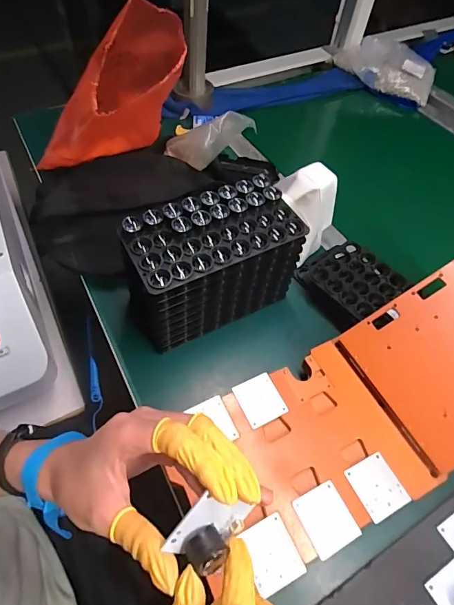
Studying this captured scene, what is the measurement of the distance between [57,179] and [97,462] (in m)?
0.509

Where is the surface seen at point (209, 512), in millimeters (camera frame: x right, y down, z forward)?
(-11, 121, 246)

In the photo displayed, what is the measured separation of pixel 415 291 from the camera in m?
0.460

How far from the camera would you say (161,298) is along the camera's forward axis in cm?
39.4

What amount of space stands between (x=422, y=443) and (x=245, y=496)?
10.18 inches

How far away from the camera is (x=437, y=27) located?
3.560ft

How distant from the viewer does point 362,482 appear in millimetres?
410

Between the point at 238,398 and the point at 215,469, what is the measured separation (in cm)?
21.3

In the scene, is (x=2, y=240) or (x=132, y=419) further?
(x=2, y=240)

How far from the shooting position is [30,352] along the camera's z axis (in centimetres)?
58.6

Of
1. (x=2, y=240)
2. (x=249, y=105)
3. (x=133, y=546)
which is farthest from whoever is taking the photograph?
(x=249, y=105)

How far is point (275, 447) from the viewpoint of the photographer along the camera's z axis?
0.421 metres

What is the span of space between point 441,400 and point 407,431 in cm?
4.7

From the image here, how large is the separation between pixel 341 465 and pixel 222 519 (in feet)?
0.671

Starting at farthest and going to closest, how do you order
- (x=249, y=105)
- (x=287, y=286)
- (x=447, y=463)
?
(x=249, y=105), (x=287, y=286), (x=447, y=463)

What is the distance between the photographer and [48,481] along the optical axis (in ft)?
0.960

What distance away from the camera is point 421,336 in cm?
44.6

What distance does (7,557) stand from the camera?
439 mm

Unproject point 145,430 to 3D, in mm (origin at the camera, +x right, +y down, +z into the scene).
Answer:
(-51, 76, 248)

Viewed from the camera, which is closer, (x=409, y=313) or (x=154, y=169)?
(x=409, y=313)

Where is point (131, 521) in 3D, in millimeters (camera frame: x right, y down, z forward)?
(-58, 129, 249)

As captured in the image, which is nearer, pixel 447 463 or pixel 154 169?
pixel 447 463

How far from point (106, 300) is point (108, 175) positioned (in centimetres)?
22.2
